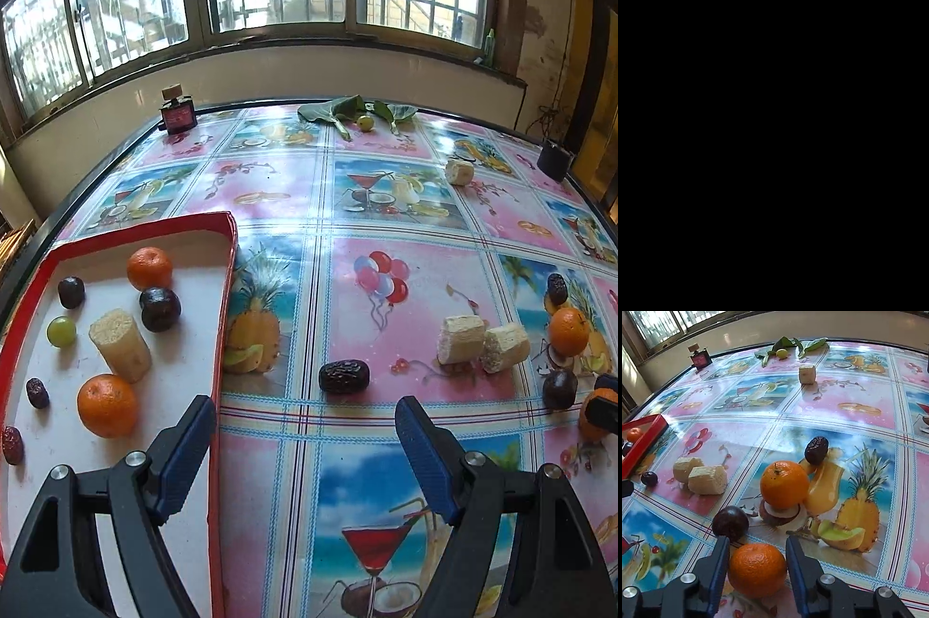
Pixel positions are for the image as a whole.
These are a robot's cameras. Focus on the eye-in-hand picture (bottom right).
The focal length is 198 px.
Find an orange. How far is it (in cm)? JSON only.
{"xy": [757, 572], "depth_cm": 9.4}
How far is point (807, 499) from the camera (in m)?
0.15
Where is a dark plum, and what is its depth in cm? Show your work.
Pixel: (730, 523)
Edge pixels: (715, 515), (747, 533)
Size in the image = sqrt((747 - 715)**2 + (533 - 515)**2) = 37 px
Real size ~ 2.7 cm
Distance from the camera = focal length * real size / size in the image = 198 * 2.7 / 37 = 14.4 cm
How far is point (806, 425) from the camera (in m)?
0.20
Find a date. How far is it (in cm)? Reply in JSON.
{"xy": [816, 450], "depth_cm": 15.4}
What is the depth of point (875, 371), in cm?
23.4
